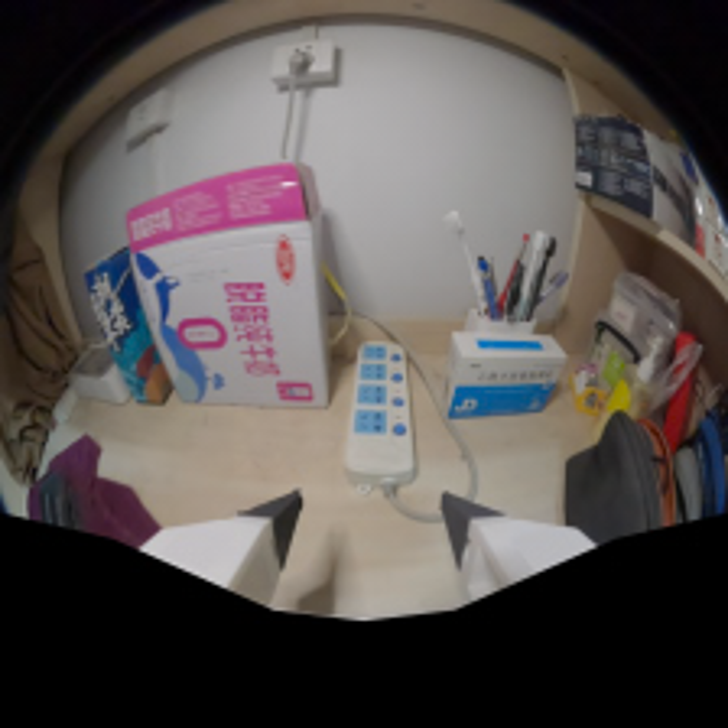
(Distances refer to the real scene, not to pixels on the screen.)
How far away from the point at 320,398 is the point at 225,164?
386 mm

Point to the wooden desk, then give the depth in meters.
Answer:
(212, 446), 0.299 meters

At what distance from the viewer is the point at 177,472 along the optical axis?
262 mm

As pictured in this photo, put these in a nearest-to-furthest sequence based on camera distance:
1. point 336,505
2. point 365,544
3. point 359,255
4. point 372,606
1. point 372,606
2. point 365,544
3. point 336,505
4. point 359,255

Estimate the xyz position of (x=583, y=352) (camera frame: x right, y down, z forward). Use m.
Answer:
(0.438, -0.027, 0.441)

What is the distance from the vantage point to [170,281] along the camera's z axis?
9.53 inches

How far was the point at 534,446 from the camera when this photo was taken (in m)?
0.294

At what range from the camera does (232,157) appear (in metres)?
0.306

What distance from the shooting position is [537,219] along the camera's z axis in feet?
1.178

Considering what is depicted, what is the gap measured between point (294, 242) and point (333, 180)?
19.7cm

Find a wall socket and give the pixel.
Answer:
(307, 66)

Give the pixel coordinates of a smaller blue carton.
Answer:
(118,326)

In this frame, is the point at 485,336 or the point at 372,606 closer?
the point at 372,606

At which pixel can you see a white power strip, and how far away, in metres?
(378, 411), 0.307 metres

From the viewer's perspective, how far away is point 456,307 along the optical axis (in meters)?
0.469

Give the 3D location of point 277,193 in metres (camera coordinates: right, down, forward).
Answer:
(-0.071, -0.143, 0.196)

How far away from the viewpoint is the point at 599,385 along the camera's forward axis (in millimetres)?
317

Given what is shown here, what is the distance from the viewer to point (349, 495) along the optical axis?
0.259 metres

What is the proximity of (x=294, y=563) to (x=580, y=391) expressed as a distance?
1.415 ft

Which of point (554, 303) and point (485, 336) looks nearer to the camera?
point (485, 336)

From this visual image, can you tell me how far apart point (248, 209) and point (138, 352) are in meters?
0.255
